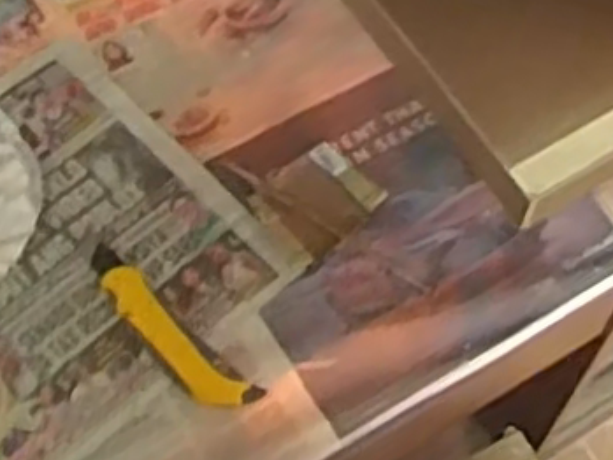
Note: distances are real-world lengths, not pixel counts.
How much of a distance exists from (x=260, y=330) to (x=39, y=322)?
0.168m

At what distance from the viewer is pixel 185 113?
93.5 centimetres

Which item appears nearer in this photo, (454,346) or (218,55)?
(454,346)

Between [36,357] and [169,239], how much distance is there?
134 mm

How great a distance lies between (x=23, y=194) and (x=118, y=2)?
21.8cm

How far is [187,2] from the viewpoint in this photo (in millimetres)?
992

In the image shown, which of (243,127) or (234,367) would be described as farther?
(243,127)

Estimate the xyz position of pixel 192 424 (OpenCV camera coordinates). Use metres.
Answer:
(-0.083, 0.142, 0.809)

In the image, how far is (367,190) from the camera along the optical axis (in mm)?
882

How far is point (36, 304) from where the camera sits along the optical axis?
85.7 cm

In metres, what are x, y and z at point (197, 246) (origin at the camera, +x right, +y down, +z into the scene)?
(-0.086, 0.013, 0.875)

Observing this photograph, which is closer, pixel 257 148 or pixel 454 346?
pixel 454 346

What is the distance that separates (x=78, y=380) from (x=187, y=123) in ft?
0.772

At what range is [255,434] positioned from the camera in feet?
2.639

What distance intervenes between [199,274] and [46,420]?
15.7 cm

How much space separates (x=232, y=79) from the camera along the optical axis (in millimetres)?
946

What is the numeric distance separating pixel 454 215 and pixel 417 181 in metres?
0.044

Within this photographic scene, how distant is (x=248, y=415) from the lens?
31.88 inches

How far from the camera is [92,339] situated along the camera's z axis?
0.845m

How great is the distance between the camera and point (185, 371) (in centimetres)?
81.9

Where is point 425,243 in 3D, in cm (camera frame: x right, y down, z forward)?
(9.6, 1.1, 87.4)
